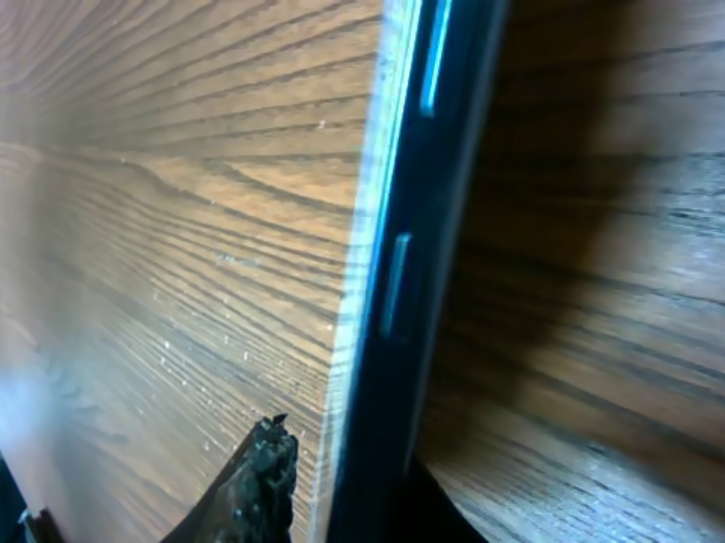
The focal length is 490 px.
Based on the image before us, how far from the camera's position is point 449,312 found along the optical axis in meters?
0.113

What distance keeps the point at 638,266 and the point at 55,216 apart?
340mm

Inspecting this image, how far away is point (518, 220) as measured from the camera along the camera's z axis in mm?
99

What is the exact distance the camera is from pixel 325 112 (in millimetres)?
130

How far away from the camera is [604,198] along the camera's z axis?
0.088m

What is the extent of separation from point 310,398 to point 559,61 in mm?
113

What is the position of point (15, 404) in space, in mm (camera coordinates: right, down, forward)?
(-381, 147, 515)

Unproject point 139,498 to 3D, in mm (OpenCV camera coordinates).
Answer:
(-131, 134, 280)

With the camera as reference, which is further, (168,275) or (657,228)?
(168,275)

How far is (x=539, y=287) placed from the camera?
9.8 cm

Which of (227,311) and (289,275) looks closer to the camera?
(289,275)

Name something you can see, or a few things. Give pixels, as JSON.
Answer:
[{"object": "phone", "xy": [405, 287]}]

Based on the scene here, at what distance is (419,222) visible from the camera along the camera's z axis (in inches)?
3.42

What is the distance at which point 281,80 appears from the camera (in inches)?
5.50

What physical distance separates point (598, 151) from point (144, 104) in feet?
0.598

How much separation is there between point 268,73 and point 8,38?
0.308 meters

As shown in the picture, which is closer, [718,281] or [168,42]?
[718,281]

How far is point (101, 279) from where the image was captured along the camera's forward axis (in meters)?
0.268
